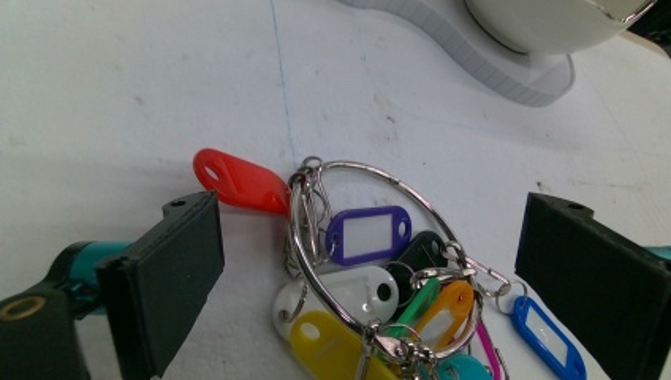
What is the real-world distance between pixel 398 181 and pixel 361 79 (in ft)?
0.219

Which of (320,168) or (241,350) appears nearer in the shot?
(241,350)

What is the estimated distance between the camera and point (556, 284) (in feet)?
0.279

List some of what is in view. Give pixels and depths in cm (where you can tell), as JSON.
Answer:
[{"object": "metal key ring", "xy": [418, 197]}, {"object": "red tag", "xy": [241, 181], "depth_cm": 11.6}]

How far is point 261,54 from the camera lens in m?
0.174

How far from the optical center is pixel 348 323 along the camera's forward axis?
105mm

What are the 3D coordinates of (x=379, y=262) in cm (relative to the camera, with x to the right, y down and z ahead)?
(1.8, 3.0, 14.3)

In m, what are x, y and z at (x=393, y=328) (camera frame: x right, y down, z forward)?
(0.019, 0.046, 0.114)

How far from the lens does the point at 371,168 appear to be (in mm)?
167

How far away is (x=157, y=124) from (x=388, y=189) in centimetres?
10.6

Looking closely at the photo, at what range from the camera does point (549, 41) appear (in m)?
0.236

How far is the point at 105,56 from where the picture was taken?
0.455 feet

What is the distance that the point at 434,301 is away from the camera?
0.125m

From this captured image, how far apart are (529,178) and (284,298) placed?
0.185 m

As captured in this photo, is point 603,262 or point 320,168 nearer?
point 603,262

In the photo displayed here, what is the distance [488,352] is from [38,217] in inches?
6.89

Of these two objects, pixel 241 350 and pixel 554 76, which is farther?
pixel 554 76

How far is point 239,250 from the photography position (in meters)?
0.127
